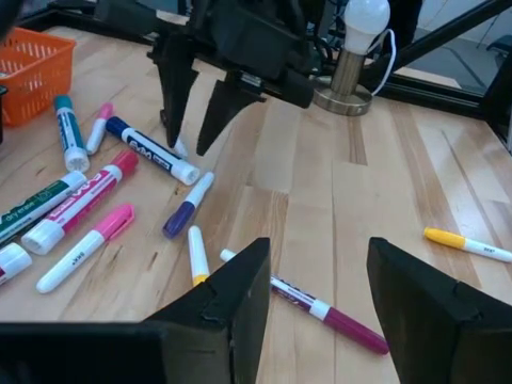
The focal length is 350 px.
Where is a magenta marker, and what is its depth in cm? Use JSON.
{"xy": [61, 220], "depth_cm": 24.6}
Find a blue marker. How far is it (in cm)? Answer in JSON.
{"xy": [140, 142], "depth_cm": 33.4}
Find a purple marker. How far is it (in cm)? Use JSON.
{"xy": [177, 220], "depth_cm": 27.5}
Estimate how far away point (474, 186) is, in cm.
42.1
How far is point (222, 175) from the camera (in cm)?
34.3
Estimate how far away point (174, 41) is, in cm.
25.6
